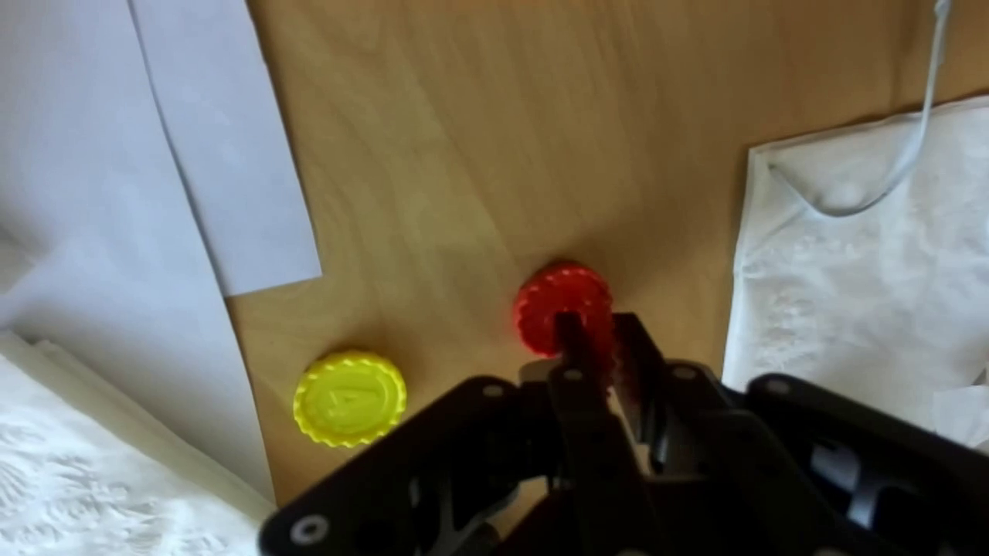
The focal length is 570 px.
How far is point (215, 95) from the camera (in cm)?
12.1
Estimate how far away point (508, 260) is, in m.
0.162
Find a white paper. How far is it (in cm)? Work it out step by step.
Pixel: (207, 70)
Edges: (174, 153), (280, 121)
Span in pixels = sqrt((280 - 174)**2 + (153 - 121)**2) = 111 px
Real span ~ 2.4 cm
Depth = focal length * real span / span in pixels = 570 * 2.4 / 111 = 12.3 cm
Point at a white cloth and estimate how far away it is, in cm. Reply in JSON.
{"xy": [111, 491], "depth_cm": 14.4}
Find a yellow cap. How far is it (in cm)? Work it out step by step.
Pixel: (348, 406)
Edges: (294, 396), (406, 401)
Span in pixels = sqrt((406 - 294)**2 + (401 - 396)**2) = 112 px
Real span ~ 3.1 cm
Depth = focal length * real span / span in pixels = 570 * 3.1 / 112 = 15.8 cm
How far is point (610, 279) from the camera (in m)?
0.175
